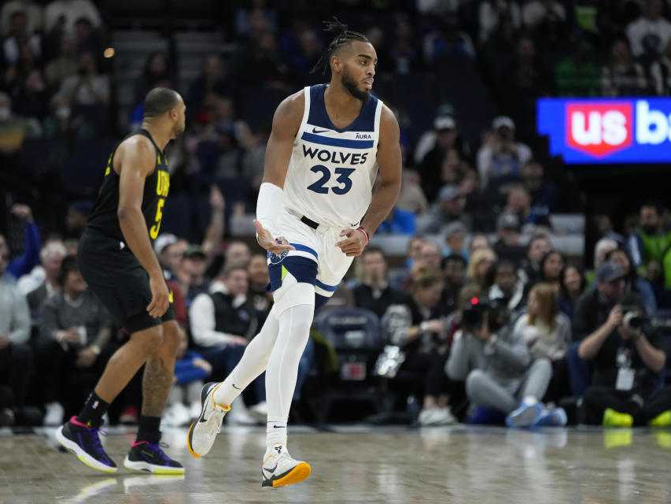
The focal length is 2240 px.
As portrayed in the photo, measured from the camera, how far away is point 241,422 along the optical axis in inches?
710

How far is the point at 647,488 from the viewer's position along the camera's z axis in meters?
10.4

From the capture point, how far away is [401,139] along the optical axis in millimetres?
26778

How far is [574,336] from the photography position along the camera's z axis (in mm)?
18568

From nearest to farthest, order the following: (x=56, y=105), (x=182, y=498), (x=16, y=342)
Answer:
(x=182, y=498), (x=16, y=342), (x=56, y=105)

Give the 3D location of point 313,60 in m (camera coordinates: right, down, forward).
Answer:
(-0.29, -2.50, 29.14)

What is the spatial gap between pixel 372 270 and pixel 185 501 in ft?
35.7

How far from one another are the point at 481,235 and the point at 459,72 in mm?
8434

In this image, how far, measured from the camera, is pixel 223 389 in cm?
1059

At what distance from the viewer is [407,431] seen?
54.4ft

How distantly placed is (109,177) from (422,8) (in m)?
20.7

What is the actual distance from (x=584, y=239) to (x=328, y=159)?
14.1 meters

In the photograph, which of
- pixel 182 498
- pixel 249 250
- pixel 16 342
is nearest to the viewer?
pixel 182 498

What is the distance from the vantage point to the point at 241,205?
24.0 metres

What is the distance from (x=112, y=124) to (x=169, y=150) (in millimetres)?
1905

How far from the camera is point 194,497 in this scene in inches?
387

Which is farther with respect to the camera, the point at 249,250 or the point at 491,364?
the point at 249,250

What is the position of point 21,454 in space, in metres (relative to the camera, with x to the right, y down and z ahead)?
(-1.83, 1.18, 13.06)

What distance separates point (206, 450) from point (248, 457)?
2.24m

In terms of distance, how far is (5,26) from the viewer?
2899cm

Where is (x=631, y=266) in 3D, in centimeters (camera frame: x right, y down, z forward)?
(257, 13, 1939)

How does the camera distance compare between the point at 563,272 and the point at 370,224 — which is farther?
the point at 563,272

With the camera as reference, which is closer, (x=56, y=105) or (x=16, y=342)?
(x=16, y=342)
